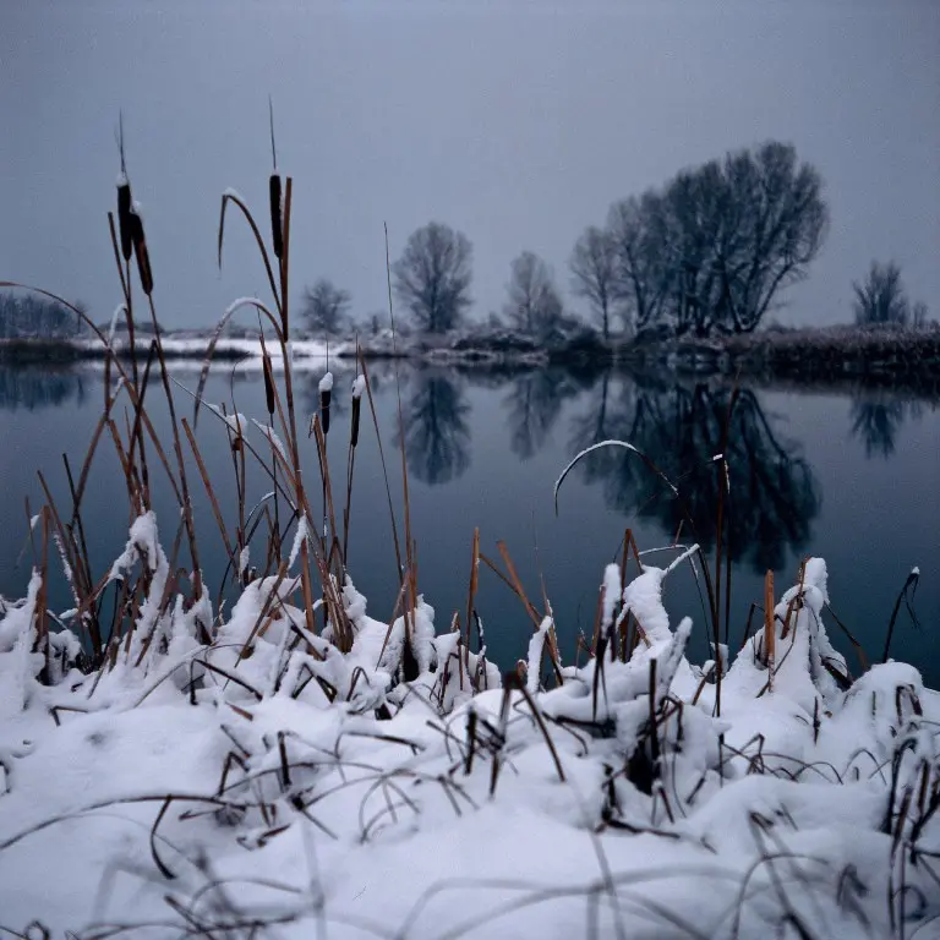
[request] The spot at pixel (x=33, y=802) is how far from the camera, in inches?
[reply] About 77.1 inches from the camera.
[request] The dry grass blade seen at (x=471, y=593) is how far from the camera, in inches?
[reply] About 86.0 inches from the camera.
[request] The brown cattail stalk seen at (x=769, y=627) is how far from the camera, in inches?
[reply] About 86.2 inches from the camera.
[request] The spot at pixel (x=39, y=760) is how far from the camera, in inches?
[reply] About 78.3 inches from the camera.
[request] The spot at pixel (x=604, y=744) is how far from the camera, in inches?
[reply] About 76.8 inches from the camera.
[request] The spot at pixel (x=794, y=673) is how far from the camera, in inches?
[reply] About 85.3 inches from the camera.
